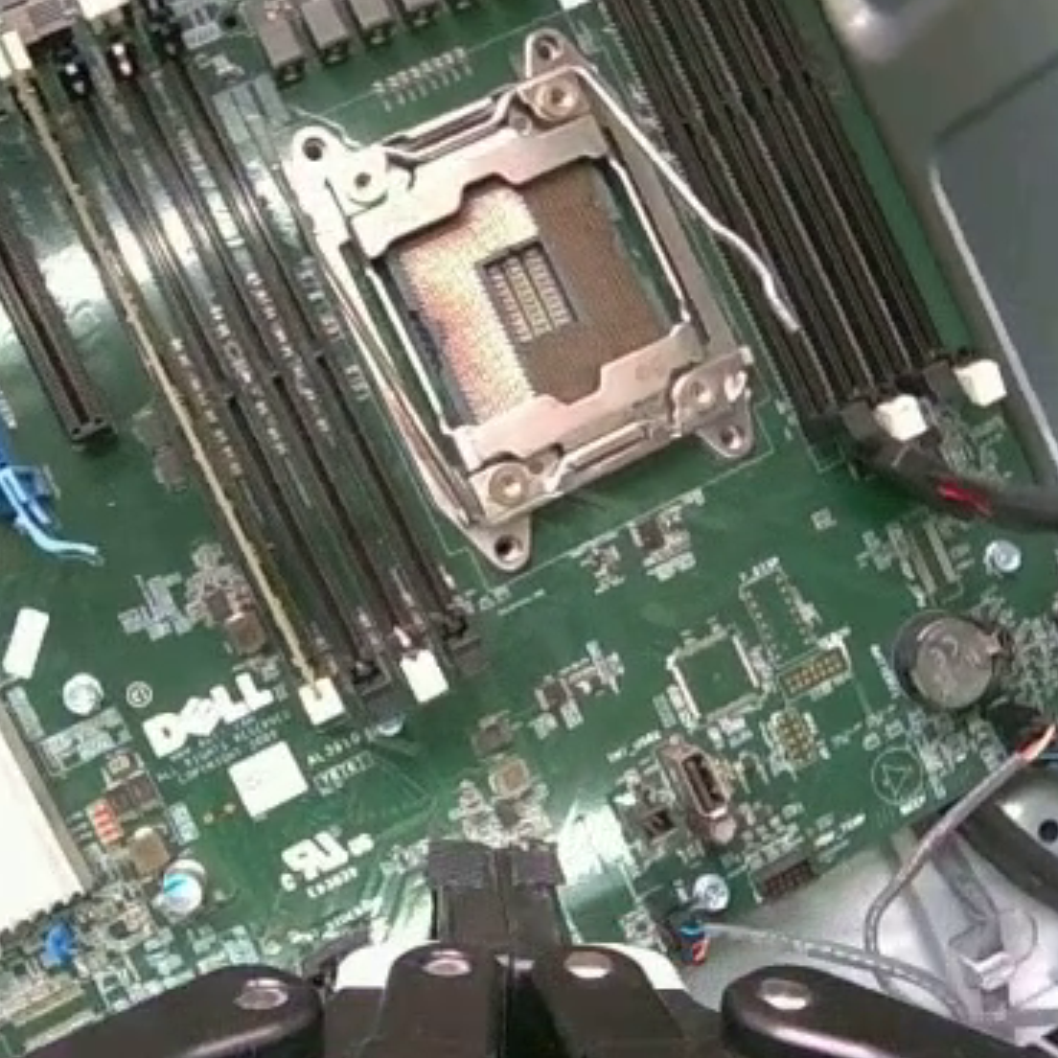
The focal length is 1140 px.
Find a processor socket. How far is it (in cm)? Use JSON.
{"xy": [539, 326], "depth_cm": 24.4}
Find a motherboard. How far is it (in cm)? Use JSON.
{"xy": [205, 357], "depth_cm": 23.2}
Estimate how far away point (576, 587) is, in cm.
24.6
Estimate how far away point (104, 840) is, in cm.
23.1
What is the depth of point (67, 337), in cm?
22.6
